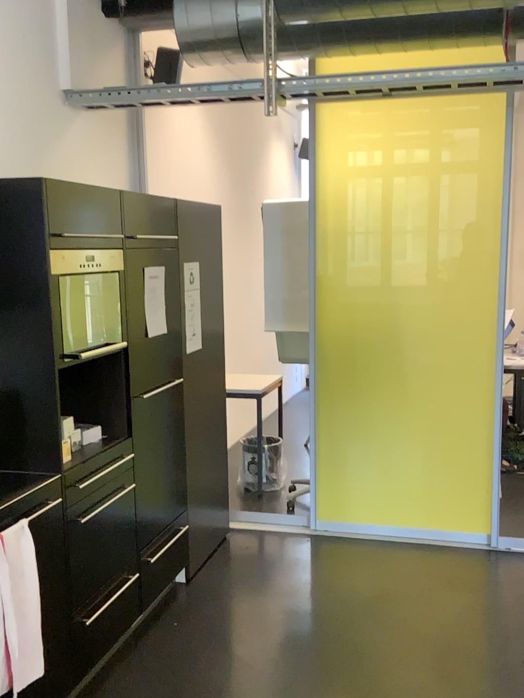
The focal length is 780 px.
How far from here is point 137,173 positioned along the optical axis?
4.54 metres

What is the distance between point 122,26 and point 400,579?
330 centimetres

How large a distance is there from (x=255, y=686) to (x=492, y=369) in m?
2.14

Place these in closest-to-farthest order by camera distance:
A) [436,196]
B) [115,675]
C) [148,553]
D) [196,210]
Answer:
[115,675] → [148,553] → [196,210] → [436,196]

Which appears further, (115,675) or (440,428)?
(440,428)

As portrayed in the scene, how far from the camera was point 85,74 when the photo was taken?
4120 millimetres

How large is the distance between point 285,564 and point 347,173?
6.95 feet

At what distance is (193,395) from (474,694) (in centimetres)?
184

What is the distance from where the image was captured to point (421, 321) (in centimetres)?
426

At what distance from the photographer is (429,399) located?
4.31 m

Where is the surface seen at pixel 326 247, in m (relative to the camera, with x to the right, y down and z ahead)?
(0.35, -0.56, 4.35)

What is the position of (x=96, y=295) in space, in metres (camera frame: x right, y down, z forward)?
(-0.62, -0.20, 2.96)

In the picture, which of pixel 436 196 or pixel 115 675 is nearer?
pixel 115 675

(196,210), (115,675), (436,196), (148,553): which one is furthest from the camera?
(436,196)

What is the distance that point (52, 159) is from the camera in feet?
12.2

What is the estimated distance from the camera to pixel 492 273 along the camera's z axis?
13.6ft

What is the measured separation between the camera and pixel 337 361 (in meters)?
4.41

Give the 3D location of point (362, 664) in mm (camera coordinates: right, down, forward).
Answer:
(399, 1248, 3058)

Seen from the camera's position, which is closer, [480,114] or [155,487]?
[155,487]

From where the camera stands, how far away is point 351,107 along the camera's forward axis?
13.7 feet

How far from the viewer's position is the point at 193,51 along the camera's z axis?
12.7 ft

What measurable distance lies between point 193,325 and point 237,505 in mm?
1295

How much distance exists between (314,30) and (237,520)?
2.67 m
